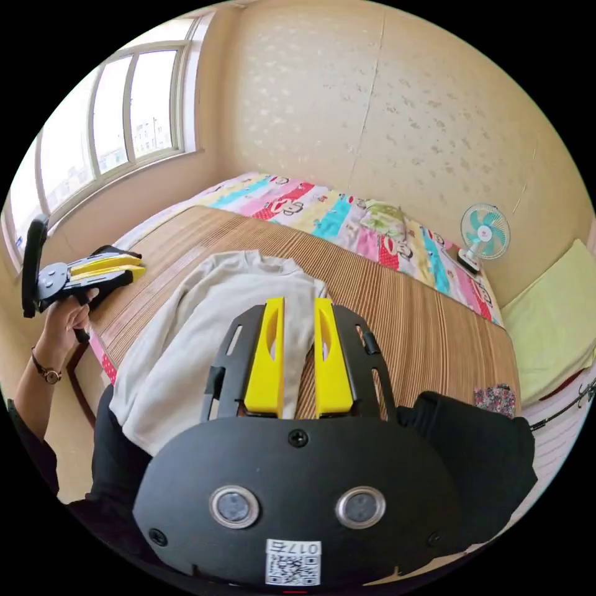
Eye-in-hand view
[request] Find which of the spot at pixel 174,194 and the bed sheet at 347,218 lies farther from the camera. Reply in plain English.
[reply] Of the spot at pixel 174,194 and the bed sheet at 347,218, the one farther from the camera is the spot at pixel 174,194.
